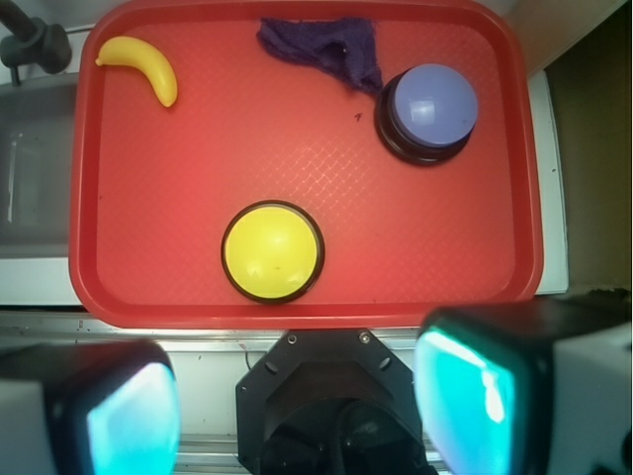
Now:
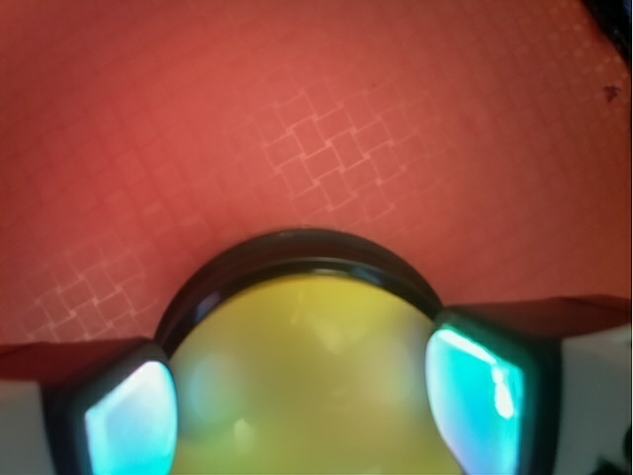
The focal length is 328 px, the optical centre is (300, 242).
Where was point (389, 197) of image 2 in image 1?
[283, 185]
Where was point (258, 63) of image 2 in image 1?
[228, 158]
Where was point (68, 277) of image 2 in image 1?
[187, 244]
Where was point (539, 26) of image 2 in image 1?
[319, 108]
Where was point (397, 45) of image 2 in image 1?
[270, 136]
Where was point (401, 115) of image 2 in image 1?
[278, 158]
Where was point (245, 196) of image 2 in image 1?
[237, 200]
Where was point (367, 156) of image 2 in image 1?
[271, 175]
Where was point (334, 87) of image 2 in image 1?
[254, 157]
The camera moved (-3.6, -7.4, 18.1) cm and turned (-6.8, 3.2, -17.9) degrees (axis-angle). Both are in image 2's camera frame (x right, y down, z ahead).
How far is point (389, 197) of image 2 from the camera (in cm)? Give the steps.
Same point in image 1: (283, 185)
Lens distortion: small
Without the rotation = (283, 185) rotated by (6.8, -3.2, 17.9) degrees = (289, 139)
Disparity in x = 289 − 389 = -100 px
Pixels from centre = 289 − 300 = -11 px
Depth = (focal length × move right − pixels from centre × move ahead) ÷ disparity = (328 × (-3.6) − (-11) × 18.1) ÷ (-100) = (-1180.8 − (-199.1)) ÷ (-100) = -981.7 ÷ (-100) = 9.8 cm
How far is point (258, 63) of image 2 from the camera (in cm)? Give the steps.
Same point in image 1: (228, 158)
Lens distortion: small
Without the rotation = (228, 158) rotated by (6.8, -3.2, 17.9) degrees = (243, 92)
Disparity in y = 92 − 63 = 29 px
Pixels from centre = 92 − 242 = -150 px
Depth = (focal length × move down − pixels from centre × move ahead) ÷ disparity = (328 × (-7.4) − (-150) × 18.1) ÷ 29 = (-2427.2 − (-2715)) ÷ 29 = 287.8 ÷ 29 = 9.9 cm
